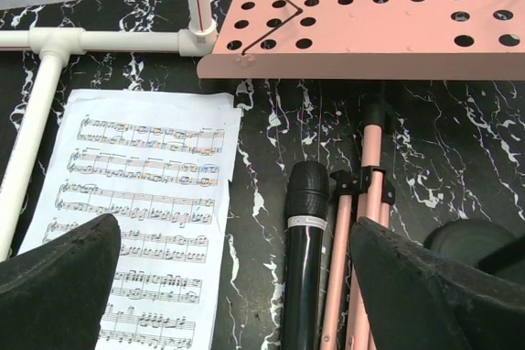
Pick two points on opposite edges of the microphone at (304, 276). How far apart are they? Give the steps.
True size: about 3.1 cm
Opposite edges: (284, 275), (318, 278)
Size in the image = sqrt((318 - 284)^2 + (278 - 275)^2) = 34 px
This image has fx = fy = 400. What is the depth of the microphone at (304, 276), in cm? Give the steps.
Depth = focal length * true size / size in the image = 400 * 3.1 / 34 = 36.5 cm
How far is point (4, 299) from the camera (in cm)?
7.7
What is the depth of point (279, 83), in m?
0.504
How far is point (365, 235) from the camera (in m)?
0.133
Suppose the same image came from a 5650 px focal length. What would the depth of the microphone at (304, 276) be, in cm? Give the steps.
Depth = focal length * true size / size in the image = 5650 * 3.1 / 34 = 515.1 cm
